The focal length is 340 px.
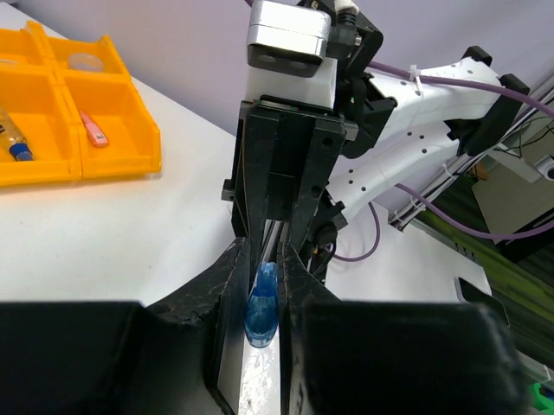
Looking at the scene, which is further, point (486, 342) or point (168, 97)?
point (168, 97)

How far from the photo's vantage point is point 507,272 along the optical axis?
2881 mm

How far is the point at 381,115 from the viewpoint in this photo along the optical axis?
33.5cm

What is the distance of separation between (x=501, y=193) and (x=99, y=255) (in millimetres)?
3770

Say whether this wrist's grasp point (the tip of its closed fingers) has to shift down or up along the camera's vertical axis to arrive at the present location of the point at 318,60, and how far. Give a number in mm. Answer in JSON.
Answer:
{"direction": "up", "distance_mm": 96}

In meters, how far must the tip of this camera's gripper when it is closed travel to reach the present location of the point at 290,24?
0.113

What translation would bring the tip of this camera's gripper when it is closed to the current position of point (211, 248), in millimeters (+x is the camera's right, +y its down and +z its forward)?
(-99, 44, 397)

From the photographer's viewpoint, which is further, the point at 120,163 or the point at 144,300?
the point at 120,163

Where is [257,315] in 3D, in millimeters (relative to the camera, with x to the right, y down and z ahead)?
(-6, 33, 107)

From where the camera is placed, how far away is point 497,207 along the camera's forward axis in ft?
10.782

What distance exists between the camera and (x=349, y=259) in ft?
2.233

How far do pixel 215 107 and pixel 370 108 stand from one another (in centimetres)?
53.0

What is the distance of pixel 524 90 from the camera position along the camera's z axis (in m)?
0.398

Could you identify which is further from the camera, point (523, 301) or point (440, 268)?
point (523, 301)

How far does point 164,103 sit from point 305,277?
732 mm

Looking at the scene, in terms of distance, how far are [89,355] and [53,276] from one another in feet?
1.503

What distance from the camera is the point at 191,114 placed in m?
0.756

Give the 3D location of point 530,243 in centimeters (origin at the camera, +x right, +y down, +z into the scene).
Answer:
(228.7, 29.6, 303.8)

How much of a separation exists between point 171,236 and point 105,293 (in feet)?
0.431

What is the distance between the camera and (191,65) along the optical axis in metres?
0.737

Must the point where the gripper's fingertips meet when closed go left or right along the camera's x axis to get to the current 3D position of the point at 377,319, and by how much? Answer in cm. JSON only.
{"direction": "right", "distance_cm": 1.6}

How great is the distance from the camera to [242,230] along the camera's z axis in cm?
25.8

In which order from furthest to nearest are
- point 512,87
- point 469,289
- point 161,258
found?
point 469,289
point 161,258
point 512,87

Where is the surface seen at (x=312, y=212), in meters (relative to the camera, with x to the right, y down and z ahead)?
(0.024, 0.001, 0.226)

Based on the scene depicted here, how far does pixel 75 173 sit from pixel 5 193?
86 millimetres

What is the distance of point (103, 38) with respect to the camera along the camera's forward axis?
2.125ft

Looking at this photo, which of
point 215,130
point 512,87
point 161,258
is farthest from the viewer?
point 215,130
